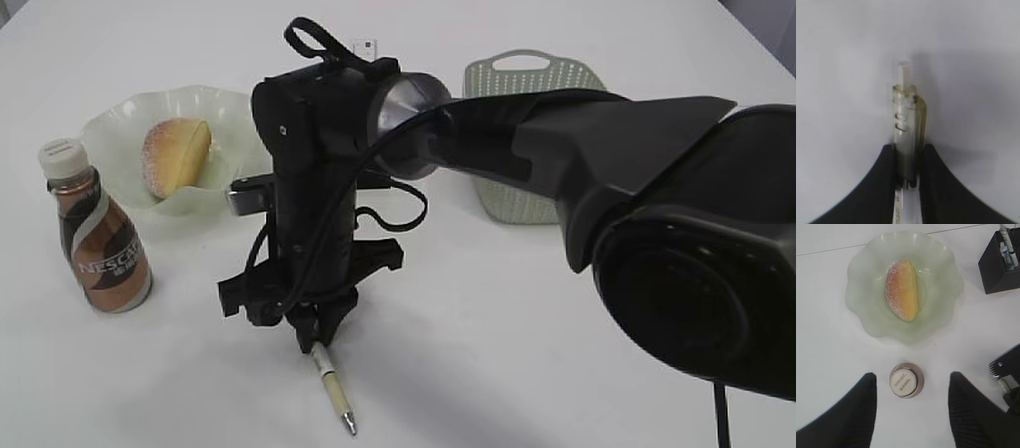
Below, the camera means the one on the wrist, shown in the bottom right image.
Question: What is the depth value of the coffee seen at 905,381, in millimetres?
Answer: Roughly 280 millimetres.

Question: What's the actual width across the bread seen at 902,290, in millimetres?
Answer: Maybe 63 millimetres.

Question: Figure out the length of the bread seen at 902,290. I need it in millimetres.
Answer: It measures roughly 113 millimetres.

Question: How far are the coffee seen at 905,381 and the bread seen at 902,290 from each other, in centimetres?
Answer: roughly 18.8 centimetres

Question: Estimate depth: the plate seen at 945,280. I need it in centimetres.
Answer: 44.8 centimetres or so.

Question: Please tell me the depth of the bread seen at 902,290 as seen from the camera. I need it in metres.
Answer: It's about 0.412 metres away.

